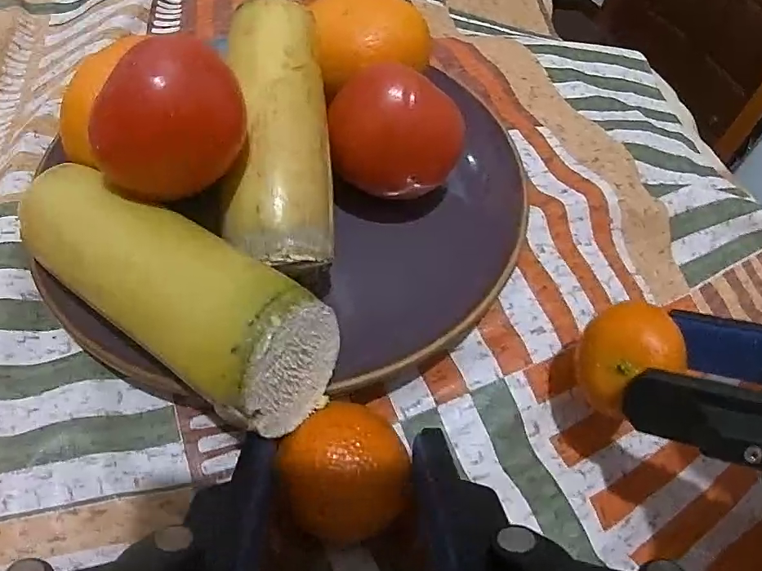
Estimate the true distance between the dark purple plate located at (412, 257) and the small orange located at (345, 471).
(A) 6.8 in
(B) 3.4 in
B
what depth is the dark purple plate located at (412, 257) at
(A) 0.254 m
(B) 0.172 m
B
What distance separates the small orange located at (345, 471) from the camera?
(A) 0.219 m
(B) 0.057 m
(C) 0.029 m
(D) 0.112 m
D
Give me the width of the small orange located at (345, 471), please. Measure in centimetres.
3.2 cm
